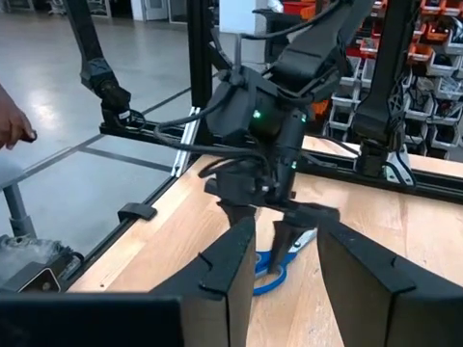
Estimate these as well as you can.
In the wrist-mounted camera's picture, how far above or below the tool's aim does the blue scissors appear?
21.3cm down
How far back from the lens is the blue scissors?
42.0cm
